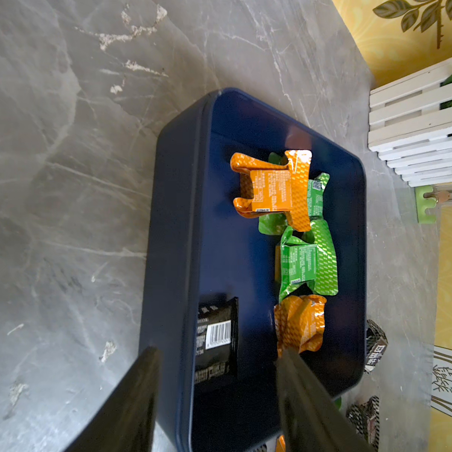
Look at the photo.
| tool tip to the black packet near [217, 339] along axis (centimeters) | 5.9 |
| sideways move to the black packet near [217, 339] (centimeters; positive means right) | 0.2 |
